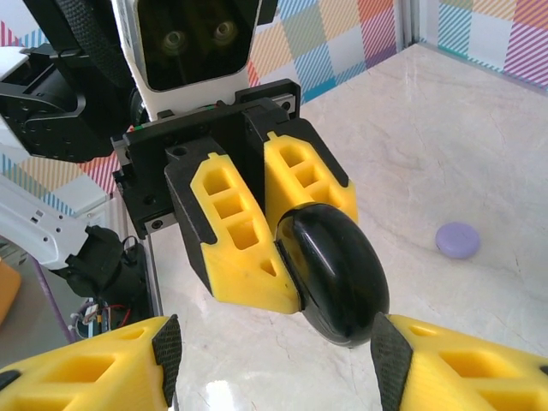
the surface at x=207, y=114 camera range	14.9 centimeters
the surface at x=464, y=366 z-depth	6.9 centimeters
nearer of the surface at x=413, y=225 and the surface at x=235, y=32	The surface at x=235, y=32
